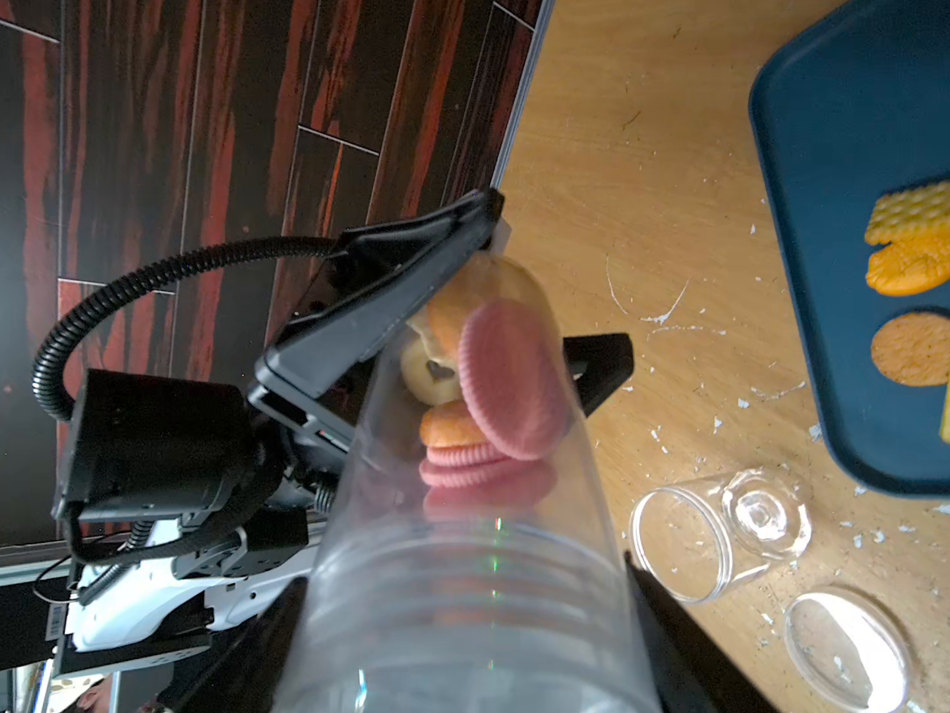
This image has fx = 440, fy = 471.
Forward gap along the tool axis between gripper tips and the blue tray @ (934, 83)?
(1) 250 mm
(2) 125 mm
1
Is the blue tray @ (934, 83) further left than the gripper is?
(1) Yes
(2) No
2
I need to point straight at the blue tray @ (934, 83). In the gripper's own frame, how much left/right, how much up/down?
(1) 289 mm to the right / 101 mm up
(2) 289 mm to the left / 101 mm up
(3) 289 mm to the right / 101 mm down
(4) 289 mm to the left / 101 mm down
1
